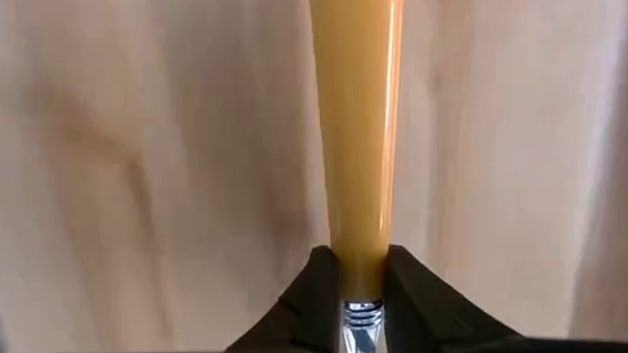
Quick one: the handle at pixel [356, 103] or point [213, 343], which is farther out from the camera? point [213, 343]
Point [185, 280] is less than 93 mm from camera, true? no
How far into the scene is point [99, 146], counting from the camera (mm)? 117 mm
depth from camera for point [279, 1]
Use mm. 108 mm
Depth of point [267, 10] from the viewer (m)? 0.109 m
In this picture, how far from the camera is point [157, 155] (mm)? 119 mm
